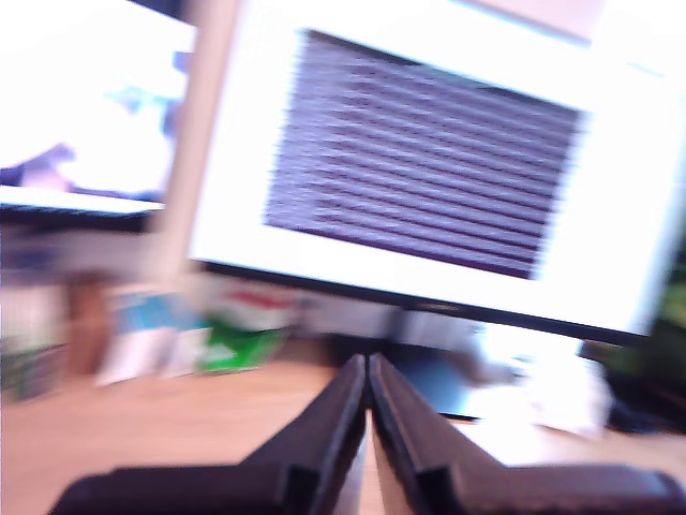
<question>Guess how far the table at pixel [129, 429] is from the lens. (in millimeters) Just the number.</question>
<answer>398</answer>
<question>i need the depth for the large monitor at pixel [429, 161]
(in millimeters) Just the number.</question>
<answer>511</answer>
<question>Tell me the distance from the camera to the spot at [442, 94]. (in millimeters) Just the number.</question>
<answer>498</answer>
